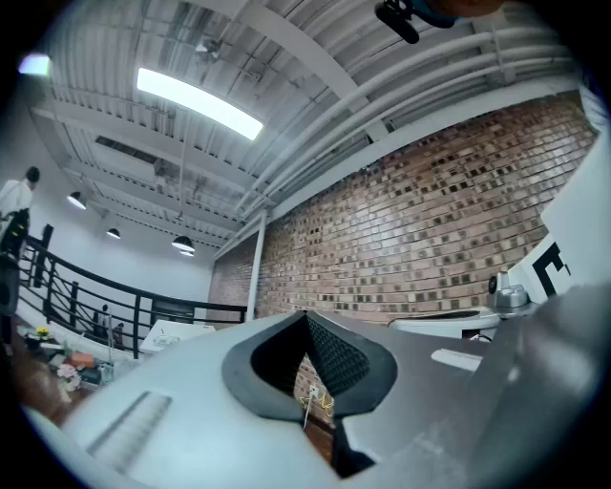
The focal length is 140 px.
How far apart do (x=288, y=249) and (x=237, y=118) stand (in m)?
1.58

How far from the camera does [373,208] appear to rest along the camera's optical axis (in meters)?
1.19

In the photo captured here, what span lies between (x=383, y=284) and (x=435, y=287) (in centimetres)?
35.9

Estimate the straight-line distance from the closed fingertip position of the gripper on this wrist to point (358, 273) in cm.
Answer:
111.8

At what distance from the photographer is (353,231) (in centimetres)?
127.8

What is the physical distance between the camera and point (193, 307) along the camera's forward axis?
1494 mm

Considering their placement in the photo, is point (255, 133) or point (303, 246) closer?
point (255, 133)

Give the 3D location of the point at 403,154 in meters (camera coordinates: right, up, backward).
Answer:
(0.934, 0.829, -1.091)

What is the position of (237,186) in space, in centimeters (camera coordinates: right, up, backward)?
(-105.9, 85.4, -205.5)

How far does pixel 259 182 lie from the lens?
6.888ft

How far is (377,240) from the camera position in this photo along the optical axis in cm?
108.9

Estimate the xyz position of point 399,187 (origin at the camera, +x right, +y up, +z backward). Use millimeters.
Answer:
(806, 458, -1061)

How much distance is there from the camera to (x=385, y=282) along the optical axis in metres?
0.95

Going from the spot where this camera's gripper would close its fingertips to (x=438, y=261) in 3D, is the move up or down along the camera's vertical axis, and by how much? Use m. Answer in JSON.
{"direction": "down", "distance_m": 0.077}

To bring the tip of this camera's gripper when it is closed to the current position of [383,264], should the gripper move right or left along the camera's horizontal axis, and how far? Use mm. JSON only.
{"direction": "right", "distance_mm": 580}

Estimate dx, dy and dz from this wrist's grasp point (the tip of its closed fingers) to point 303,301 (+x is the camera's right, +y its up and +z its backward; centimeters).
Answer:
(-2.9, -59.2, -136.8)

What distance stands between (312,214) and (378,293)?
1.20 meters

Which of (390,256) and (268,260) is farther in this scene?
(268,260)

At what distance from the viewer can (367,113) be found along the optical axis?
3.338 feet

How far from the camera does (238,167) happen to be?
80.58 inches

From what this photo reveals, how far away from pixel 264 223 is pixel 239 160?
1177mm

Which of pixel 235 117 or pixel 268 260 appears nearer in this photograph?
pixel 235 117

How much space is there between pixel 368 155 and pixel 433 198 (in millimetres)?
862

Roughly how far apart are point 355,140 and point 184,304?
2962mm

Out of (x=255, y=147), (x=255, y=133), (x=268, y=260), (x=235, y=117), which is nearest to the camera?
(x=235, y=117)

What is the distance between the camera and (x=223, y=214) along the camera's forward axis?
3431 mm

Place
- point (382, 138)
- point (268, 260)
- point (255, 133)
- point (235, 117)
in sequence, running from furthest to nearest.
point (268, 260) → point (382, 138) → point (255, 133) → point (235, 117)
